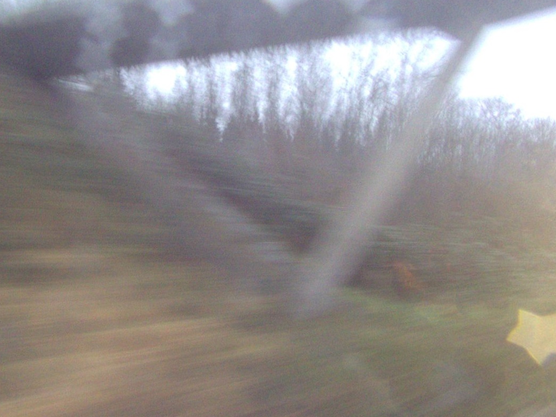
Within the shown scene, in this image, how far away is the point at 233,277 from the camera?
6.96m

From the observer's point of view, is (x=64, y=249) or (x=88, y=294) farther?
(x=64, y=249)

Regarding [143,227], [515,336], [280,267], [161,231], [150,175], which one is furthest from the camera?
[280,267]

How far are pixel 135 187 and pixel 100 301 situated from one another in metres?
3.24

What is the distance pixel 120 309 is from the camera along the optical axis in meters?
5.34

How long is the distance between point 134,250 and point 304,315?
3424mm

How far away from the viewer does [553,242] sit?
25928mm

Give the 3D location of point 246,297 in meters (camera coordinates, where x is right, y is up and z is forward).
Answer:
(-0.45, -1.19, 7.35)

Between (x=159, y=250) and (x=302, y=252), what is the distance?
7478 mm

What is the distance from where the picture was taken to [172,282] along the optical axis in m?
6.26

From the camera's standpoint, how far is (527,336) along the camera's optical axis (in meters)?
9.49

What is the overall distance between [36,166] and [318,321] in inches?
185

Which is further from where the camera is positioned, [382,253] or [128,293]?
[382,253]

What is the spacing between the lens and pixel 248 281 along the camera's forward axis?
8151mm

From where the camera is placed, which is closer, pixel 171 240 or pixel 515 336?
pixel 171 240

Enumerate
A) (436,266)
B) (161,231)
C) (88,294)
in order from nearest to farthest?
1. (88,294)
2. (161,231)
3. (436,266)

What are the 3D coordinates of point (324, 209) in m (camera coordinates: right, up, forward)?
(1.16, -0.03, 14.56)

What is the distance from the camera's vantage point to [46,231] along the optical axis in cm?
558

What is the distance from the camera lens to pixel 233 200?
14.4 metres

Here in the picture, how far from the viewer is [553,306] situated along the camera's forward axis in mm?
12673

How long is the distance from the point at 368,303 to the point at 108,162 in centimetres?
660

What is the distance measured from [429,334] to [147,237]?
5.12 m

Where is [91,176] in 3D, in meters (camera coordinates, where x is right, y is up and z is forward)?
(-2.80, 0.47, 7.60)
